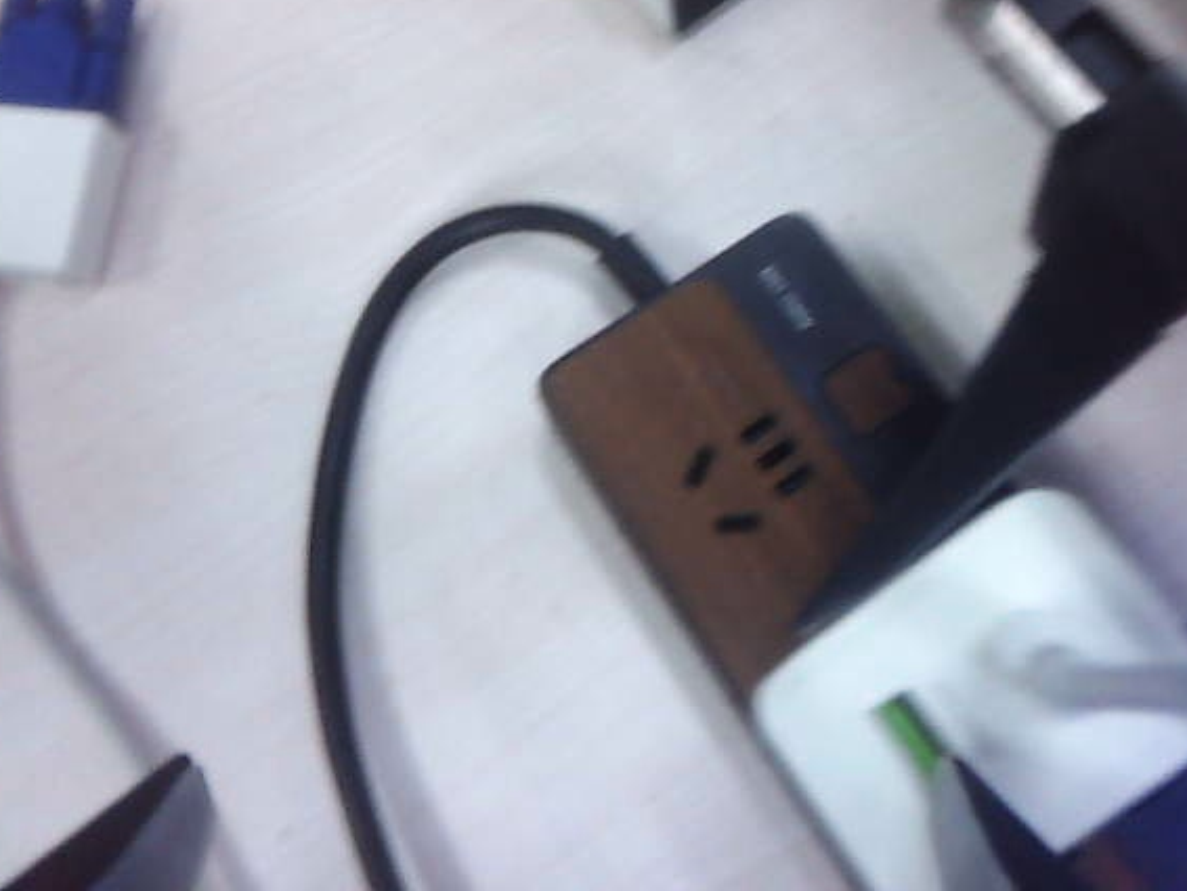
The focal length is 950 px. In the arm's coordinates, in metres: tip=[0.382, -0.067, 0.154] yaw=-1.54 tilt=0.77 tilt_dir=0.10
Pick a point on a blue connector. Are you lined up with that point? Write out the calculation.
Blue connector: at (53, 53)
Going straight down, the gripper lands at: (649, 701)
Error right in the picture ≈ -0.147 m
Error up in the picture ≈ 0.149 m
Picture right, in the arm's axes = (cos(yaw), sin(yaw)) = (cos(-1.54), sin(-1.54)) = (0.031, -1.000)
Picture up, in the arm's axes = (-sin(yaw), cos(yaw)) = (1.000, 0.031)
Move = error right × picture right + error up × picture up = -0.147 × (0.031, -1.000) + 0.149 × (1.000, 0.031) = (0.144, 0.152) m
Target = tip + move = (0.382, -0.067) + (0.144, 0.152) = (0.526, 0.085) m
Distance to move = √(0.144² + 0.152²) = 0.209 m
Lined up (within 0.02 m)? 0.209 ≥ 0.02, so no
